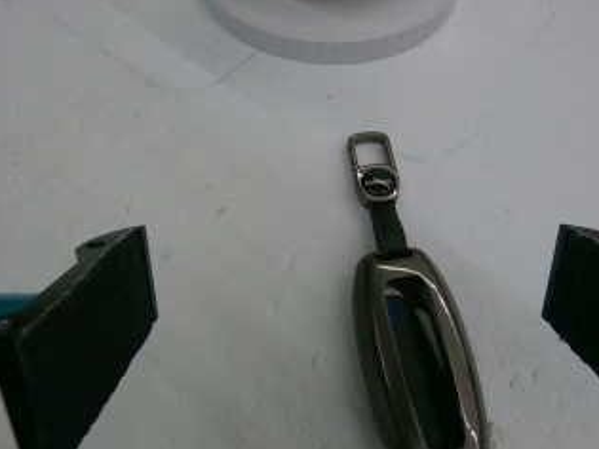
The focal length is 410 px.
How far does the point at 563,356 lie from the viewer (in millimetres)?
167

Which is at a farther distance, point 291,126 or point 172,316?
point 291,126

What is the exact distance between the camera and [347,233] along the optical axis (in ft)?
0.63

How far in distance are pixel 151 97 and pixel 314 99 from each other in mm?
91

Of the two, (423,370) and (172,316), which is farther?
(172,316)

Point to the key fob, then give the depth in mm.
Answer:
[413, 330], 159 mm

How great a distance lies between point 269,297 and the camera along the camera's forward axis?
0.18 m

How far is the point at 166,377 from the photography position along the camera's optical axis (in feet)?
0.54

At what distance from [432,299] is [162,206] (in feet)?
0.42

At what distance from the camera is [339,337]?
6.73 inches

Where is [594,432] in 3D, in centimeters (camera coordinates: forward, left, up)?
(15.4, -11.2, -7.9)

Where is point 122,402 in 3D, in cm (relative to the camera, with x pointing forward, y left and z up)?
(16.0, 6.8, -6.9)

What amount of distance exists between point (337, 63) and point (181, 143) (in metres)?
0.10

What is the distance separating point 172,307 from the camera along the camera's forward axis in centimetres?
17.7

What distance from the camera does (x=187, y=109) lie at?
0.23 metres

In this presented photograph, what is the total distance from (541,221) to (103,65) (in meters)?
0.25

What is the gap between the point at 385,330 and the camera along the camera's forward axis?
155 millimetres

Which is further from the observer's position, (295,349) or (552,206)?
(552,206)
